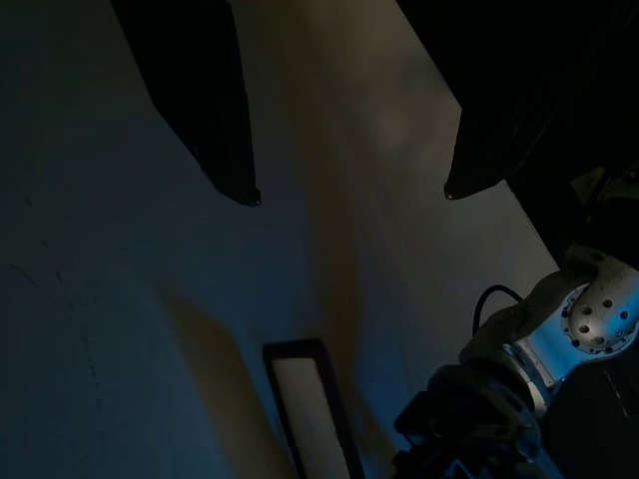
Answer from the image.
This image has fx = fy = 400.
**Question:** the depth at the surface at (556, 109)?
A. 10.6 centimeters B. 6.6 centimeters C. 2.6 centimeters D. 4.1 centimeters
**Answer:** B

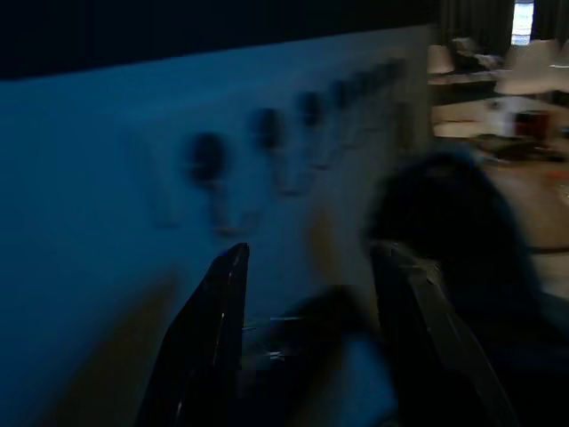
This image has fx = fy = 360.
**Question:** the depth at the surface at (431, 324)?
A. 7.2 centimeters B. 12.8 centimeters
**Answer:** A

